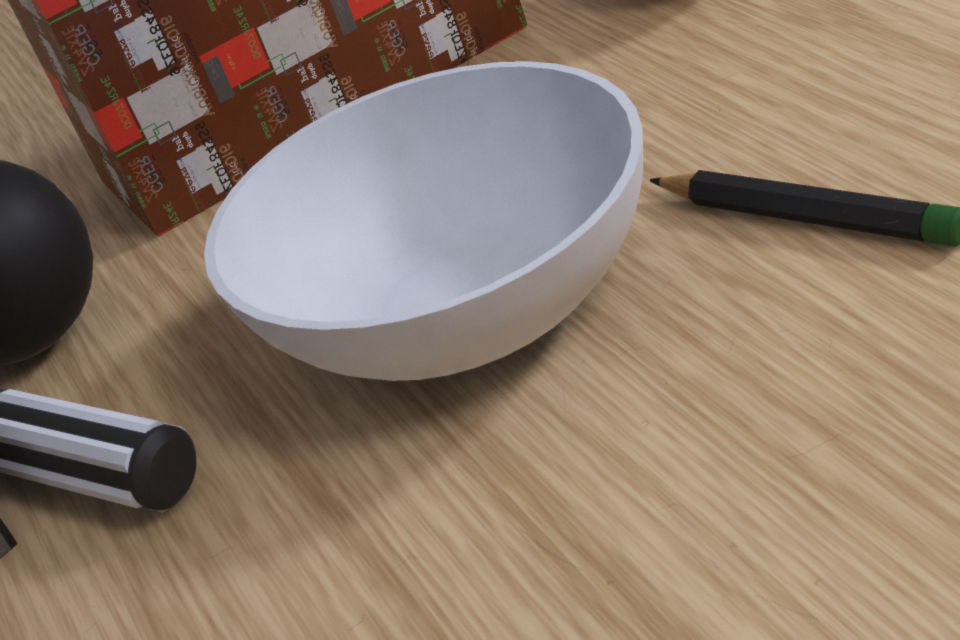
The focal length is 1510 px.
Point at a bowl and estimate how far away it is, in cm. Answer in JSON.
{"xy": [432, 220], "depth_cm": 47.7}
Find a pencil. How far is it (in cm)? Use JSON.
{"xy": [819, 206], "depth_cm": 42.3}
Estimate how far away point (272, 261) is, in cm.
45.4
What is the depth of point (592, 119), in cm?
44.7
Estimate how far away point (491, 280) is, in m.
0.449
